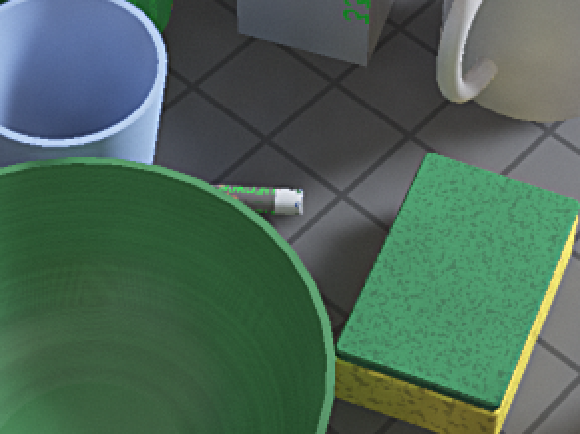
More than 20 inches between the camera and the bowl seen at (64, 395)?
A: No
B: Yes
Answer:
B
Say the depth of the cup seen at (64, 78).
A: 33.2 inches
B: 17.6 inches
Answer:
A
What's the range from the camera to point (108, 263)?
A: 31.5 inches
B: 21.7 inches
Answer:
A
